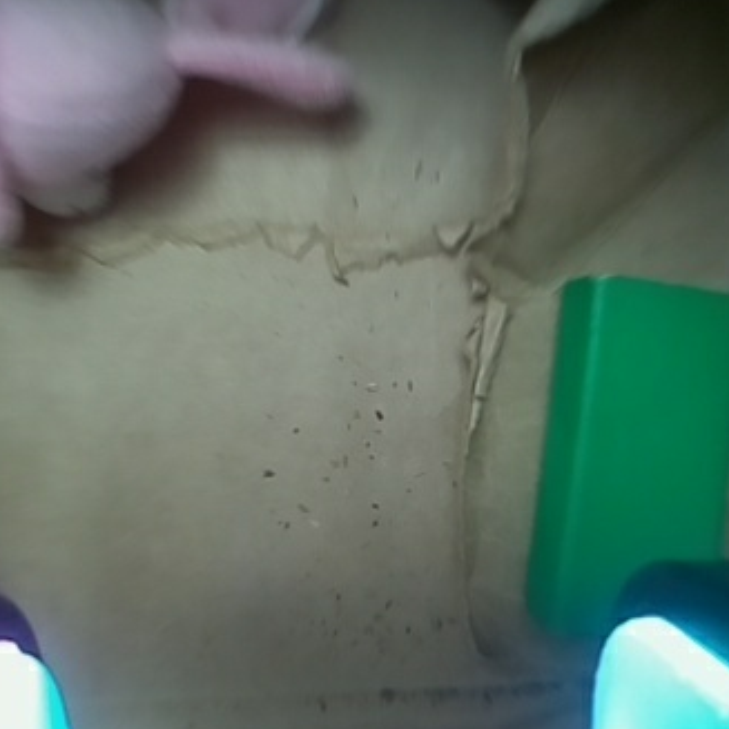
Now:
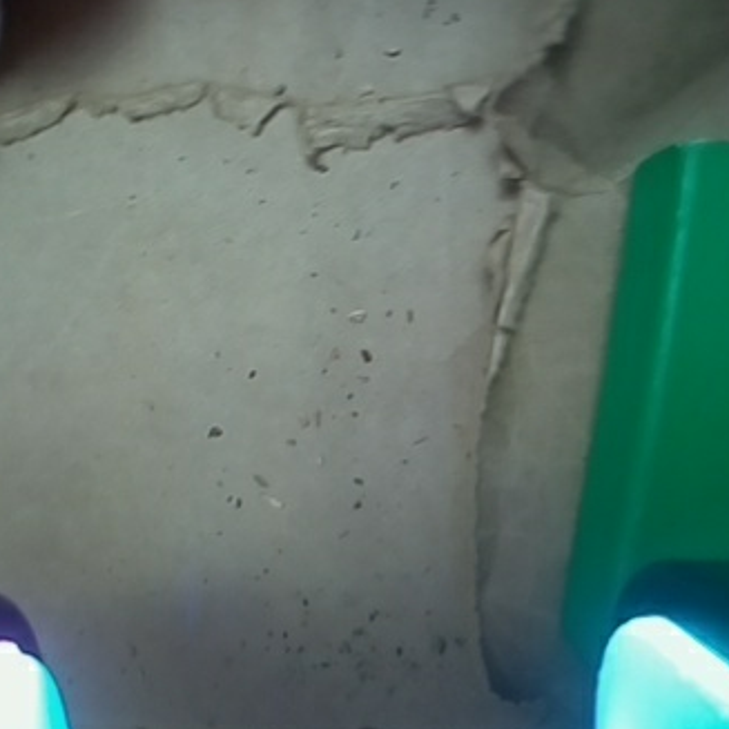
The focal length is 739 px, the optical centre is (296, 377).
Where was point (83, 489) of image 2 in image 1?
[171, 520]
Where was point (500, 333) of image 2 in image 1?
[476, 400]
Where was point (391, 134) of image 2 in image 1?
[394, 259]
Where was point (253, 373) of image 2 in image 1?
[297, 431]
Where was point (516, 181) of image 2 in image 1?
[483, 295]
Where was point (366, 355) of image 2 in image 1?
[379, 415]
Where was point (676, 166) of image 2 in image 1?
[589, 292]
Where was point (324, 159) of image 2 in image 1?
[346, 276]
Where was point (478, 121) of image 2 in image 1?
[455, 251]
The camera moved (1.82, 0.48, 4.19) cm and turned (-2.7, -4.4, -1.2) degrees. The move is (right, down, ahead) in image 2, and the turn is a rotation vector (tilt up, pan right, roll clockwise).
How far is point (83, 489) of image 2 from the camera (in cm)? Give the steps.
In image 1: (171, 520)
Lens distortion: small
With the camera's turn undone = (171, 520) rotated by (2.7, 4.4, 1.2) degrees = (227, 481)
Shift in x = 227 − 83 = 144 px
Pixels from centre = 227 − 296 = -69 px
Depth = (focal length × move right − pixels from centre × move ahead) ÷ shift = (739 × 1.82 − (-69) × 4.19) ÷ 144 = (1344.98 − (-289.11)) ÷ 144 = 1634.09 ÷ 144 = 11.3 cm
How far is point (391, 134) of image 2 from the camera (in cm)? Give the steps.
In image 1: (394, 259)
Lens distortion: small
With the camera's turn undone = (394, 259) rotated by (2.7, 4.4, 1.2) degrees = (456, 224)
Shift in y = 224 − 134 = 90 px
Pixels from centre = 224 − 377 = -153 px
Depth = (focal length × move down − pixels from centre × move ahead) ÷ shift = (739 × 0.48 − (-153) × 4.19) ÷ 90 = (354.72 − (-641.07)) ÷ 90 = 995.79 ÷ 90 = 11.1 cm
